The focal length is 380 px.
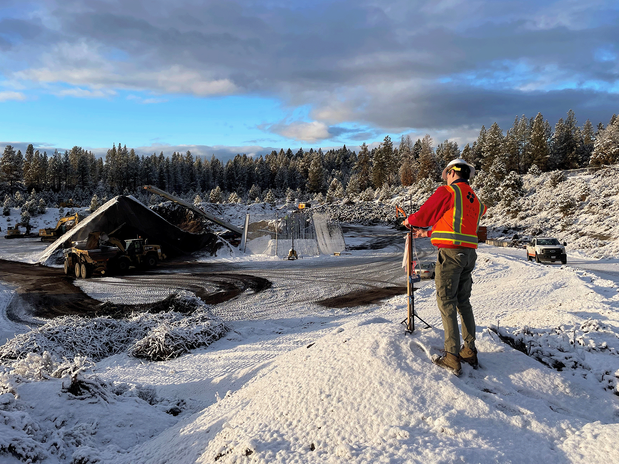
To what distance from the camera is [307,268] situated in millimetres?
18709

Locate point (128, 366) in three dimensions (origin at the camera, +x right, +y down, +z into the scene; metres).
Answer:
(-2.81, 2.09, 5.77)

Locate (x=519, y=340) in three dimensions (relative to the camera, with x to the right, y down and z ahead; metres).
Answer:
(2.42, 1.25, 4.42)

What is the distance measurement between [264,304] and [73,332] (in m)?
5.79

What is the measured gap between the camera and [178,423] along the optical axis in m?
3.37

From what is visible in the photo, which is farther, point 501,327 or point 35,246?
point 35,246

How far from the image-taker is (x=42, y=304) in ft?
40.1

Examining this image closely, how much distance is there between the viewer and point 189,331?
6.75 meters

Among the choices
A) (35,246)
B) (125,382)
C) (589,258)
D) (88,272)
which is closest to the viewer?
(125,382)

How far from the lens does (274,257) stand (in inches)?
895

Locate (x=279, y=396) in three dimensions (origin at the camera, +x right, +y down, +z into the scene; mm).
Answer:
(-252, 1369, 3132)

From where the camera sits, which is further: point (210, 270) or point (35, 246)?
point (35, 246)

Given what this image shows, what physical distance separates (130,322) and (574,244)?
2931cm

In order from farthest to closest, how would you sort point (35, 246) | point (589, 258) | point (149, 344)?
point (35, 246)
point (589, 258)
point (149, 344)

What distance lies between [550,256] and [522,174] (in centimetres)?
5332

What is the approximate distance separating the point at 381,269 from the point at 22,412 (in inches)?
637

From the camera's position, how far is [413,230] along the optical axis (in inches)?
172

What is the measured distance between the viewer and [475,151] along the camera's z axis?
7460 centimetres

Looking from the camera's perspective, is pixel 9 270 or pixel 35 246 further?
pixel 35 246

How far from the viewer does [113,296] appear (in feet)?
43.5

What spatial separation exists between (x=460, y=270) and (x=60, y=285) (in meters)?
16.7

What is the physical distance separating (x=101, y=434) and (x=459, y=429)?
2.85 metres

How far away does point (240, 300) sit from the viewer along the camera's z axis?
40.9ft
